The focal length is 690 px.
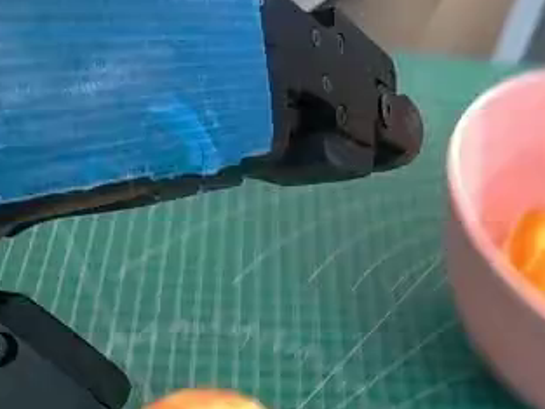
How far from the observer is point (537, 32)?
1369mm

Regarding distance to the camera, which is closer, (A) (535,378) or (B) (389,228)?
(A) (535,378)

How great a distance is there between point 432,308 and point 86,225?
18.2 centimetres

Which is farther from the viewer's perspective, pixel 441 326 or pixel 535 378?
pixel 441 326

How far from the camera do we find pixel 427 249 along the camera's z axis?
1.208ft

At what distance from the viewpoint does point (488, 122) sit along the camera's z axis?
0.31 metres

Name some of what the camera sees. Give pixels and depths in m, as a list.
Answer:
- bowl (533, 321): 0.225 m

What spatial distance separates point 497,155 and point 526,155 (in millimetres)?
26

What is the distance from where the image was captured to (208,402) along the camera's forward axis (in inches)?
9.46

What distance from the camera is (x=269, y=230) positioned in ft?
1.20

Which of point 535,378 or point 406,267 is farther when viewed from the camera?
point 406,267

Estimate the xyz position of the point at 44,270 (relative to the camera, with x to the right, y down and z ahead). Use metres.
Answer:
(-0.111, 0.032, 0.331)

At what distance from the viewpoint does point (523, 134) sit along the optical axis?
332mm

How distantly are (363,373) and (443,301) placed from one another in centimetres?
6.4

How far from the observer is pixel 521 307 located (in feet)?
0.75

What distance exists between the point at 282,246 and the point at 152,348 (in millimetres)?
92

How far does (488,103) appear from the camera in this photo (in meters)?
0.30

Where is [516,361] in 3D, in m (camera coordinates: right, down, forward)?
(0.091, 0.059, 0.249)
